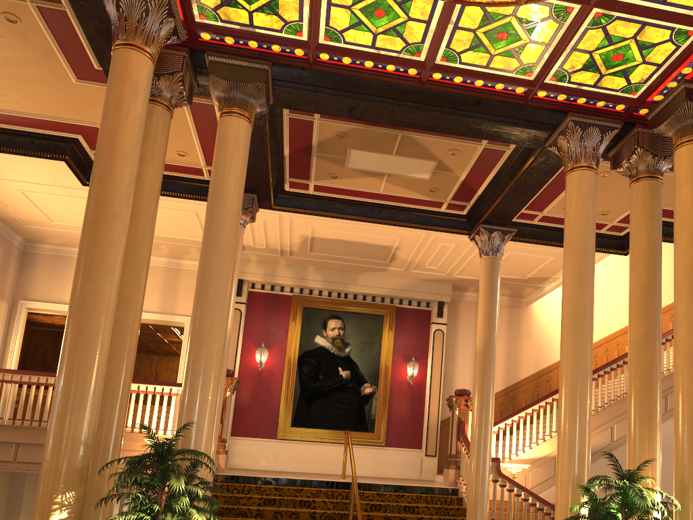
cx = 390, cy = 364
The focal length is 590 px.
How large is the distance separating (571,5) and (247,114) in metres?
3.33

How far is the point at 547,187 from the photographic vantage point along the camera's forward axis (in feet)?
29.6

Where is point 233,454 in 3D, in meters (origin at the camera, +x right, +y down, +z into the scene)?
(-3.59, 2.04, 13.37)

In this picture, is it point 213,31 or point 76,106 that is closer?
point 213,31

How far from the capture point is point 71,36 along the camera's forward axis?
6355 mm

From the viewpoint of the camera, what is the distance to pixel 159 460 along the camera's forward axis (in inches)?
190

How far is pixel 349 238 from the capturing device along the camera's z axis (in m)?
12.0

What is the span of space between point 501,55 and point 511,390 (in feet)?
32.2

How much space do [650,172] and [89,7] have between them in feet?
20.0

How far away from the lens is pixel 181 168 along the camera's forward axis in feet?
30.1

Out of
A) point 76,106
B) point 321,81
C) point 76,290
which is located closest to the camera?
point 76,290

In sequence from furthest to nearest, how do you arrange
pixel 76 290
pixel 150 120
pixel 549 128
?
pixel 549 128 > pixel 150 120 > pixel 76 290

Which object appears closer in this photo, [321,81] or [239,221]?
[239,221]

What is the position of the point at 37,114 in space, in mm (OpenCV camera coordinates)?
(-4841, -3373, 7938)

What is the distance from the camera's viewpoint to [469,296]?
49.7 feet

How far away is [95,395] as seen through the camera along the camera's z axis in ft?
15.7

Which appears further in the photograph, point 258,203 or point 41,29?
point 258,203

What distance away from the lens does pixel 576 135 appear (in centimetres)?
670

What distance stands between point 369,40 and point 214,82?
166 centimetres

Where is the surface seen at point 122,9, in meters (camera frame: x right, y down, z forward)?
(-2.41, -3.12, 5.16)

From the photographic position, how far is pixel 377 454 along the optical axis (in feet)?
45.7

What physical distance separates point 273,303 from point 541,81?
8.95 metres

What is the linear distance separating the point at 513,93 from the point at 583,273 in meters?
2.27
